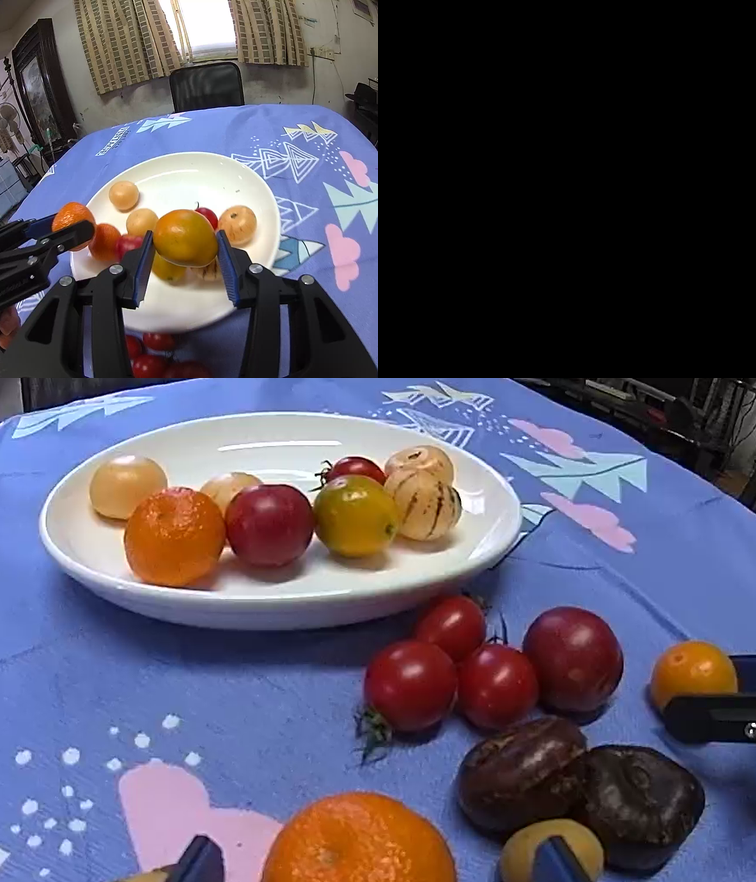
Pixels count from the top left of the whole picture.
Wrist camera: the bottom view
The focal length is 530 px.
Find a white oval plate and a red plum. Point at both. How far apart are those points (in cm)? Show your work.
White oval plate: at (283, 604), depth ≈ 16.9 cm
Red plum: at (573, 658), depth ≈ 17.5 cm
Difference in the image plane ≈ 10.0 cm
Depth difference = 17.5 − 16.9 = 0.6 cm
Distance = √(difference in the image plane² + depth difference²) = √(10.0² + 0.6²) = 10.0 cm
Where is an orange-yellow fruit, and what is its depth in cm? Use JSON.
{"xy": [694, 675], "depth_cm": 17.8}
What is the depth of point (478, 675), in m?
0.174
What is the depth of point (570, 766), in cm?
13.7
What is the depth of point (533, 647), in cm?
18.4
